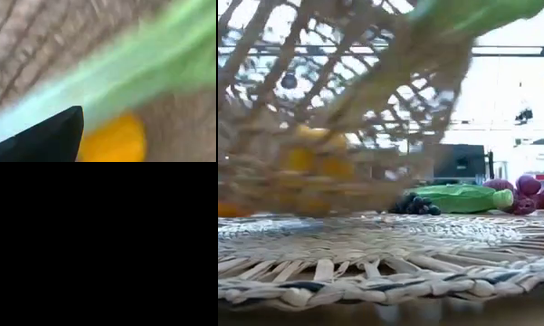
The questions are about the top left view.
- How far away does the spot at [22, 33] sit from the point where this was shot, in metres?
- About 0.383 metres.
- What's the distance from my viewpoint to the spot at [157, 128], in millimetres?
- That's 350 millimetres.
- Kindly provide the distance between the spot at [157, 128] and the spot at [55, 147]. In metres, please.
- Estimated: 0.285 metres.
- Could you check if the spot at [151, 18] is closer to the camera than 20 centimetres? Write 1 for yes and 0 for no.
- 0
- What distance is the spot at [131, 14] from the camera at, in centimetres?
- Estimated at 36.8 centimetres.
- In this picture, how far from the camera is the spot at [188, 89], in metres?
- About 0.349 metres from the camera.
